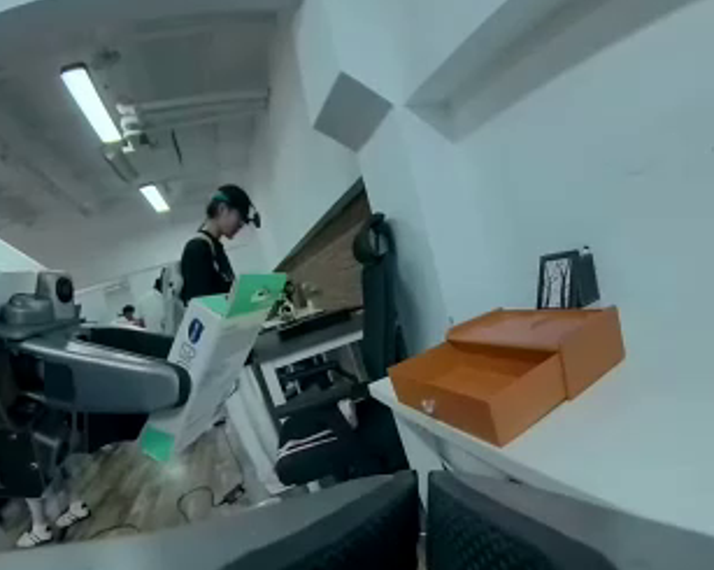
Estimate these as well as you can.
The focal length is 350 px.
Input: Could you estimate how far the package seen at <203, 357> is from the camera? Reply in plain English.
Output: It's roughly 19.8 centimetres from the lens.
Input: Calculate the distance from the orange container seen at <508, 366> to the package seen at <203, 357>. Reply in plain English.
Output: I'd say 44.5 centimetres.
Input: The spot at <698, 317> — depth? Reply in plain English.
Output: Around 53.9 centimetres.
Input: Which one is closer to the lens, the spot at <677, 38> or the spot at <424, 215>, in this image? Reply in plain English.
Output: The spot at <677, 38>, it seems.
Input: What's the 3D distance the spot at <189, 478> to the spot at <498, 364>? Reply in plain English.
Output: Around 288.9 centimetres, point to point.
